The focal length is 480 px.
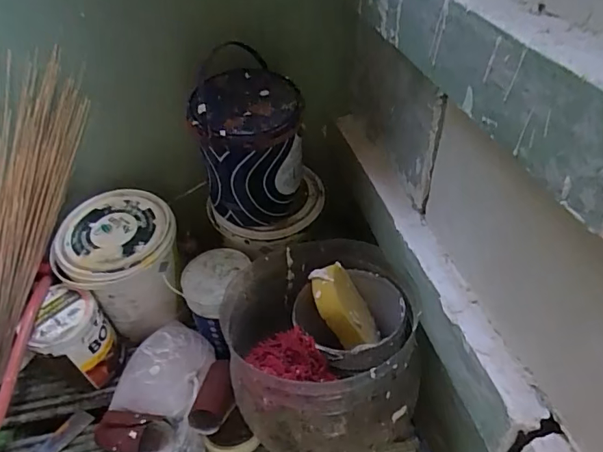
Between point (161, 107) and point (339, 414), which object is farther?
point (161, 107)

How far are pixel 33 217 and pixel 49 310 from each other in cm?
13.3

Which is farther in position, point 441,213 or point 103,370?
point 103,370

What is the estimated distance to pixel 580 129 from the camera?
0.278 m

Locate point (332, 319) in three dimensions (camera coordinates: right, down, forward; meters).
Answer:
(0.038, 0.117, 0.600)

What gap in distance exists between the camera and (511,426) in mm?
415

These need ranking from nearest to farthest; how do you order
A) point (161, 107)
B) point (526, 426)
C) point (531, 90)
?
point (531, 90) → point (526, 426) → point (161, 107)

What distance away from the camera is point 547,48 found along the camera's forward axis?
305 millimetres

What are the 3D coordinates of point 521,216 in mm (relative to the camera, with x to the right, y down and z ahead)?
(192, -8, 425)

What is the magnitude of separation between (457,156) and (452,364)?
224 millimetres

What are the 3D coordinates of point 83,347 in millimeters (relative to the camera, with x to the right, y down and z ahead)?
(-302, 168, 656)

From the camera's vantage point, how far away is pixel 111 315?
0.725m

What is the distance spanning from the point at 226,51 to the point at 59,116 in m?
0.247

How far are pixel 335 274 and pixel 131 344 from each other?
397 mm

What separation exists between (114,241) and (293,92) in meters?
0.339

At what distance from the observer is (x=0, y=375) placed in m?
0.637

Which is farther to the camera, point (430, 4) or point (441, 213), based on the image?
point (441, 213)

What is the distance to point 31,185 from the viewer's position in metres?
0.645

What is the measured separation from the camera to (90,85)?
2.324ft

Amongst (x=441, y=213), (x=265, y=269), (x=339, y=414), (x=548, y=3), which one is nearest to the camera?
(x=548, y=3)

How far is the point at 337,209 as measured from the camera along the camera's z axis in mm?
742

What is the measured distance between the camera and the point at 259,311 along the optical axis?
653 millimetres

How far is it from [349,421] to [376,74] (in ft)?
1.663
